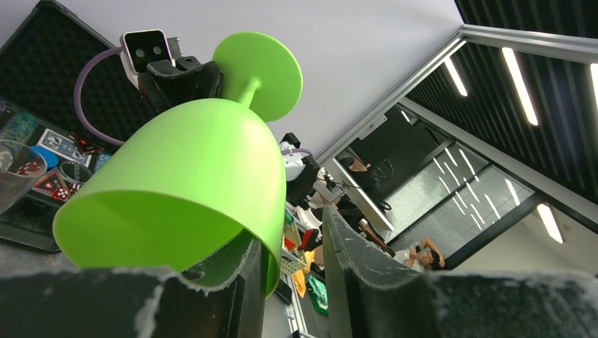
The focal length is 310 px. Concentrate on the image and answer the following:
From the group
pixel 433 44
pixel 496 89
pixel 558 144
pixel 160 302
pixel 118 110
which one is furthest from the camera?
pixel 496 89

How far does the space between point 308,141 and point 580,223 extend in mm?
4023

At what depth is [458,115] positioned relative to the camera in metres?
4.331

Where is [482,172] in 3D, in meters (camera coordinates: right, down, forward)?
(2.541, 0.041, 4.298)

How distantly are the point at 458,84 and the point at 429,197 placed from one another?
1.768 metres

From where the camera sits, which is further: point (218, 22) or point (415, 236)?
point (415, 236)

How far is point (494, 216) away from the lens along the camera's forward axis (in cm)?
396.9

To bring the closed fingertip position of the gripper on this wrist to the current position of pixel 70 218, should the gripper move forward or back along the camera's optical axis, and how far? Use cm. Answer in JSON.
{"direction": "back", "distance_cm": 3.9}

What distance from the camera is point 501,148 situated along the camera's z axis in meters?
3.963

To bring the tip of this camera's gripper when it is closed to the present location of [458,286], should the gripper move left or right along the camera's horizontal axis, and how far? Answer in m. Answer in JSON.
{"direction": "right", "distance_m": 0.019}

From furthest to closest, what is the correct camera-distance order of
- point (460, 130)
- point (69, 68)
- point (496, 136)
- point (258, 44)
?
1. point (460, 130)
2. point (496, 136)
3. point (69, 68)
4. point (258, 44)

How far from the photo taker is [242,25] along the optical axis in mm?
707

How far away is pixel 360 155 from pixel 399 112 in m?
0.220

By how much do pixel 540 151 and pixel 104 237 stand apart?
408.3 centimetres

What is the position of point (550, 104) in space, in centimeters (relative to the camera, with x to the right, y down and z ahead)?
(212.6, -56.5, 259.8)

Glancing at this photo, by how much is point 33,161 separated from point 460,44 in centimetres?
95.4

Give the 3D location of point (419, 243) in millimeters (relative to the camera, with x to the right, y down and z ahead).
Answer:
(1601, 1028, 4213)

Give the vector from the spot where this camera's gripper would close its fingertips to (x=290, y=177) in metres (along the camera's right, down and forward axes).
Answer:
(-0.023, -0.004, 0.438)

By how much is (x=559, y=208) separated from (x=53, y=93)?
14.715 feet

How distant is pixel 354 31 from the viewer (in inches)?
30.43

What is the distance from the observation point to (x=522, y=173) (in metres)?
3.745

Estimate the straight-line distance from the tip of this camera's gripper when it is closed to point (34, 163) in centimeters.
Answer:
36.7

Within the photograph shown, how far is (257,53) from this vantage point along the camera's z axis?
0.231 meters

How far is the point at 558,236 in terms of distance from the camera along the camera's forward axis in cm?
353.0

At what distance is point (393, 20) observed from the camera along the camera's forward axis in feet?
2.567

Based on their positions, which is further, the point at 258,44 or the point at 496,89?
the point at 496,89

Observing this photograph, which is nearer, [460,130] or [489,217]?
[489,217]
